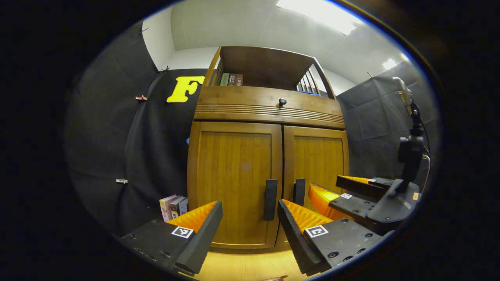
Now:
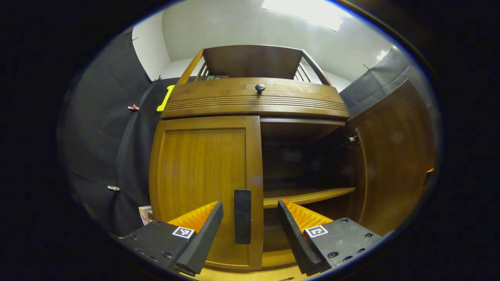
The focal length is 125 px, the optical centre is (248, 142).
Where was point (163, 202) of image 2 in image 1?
[201, 192]
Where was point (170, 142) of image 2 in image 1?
[207, 142]
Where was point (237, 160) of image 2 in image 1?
[265, 158]
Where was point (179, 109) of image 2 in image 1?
[212, 112]
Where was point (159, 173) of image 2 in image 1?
[198, 169]
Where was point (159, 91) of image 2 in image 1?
[168, 82]
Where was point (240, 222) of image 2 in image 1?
[268, 202]
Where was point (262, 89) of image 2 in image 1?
[284, 102]
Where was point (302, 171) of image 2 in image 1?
hidden
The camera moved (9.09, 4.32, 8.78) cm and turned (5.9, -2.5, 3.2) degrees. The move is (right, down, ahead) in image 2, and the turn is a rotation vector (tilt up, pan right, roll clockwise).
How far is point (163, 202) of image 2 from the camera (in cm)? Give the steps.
In image 1: (201, 192)
Lens distortion: too large to triangulate
Depth by eye ≈ 21.5 cm
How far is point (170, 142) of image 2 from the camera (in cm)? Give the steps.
In image 1: (207, 142)
Lens distortion: too large to triangulate
Depth by eye ≈ 26.8 cm
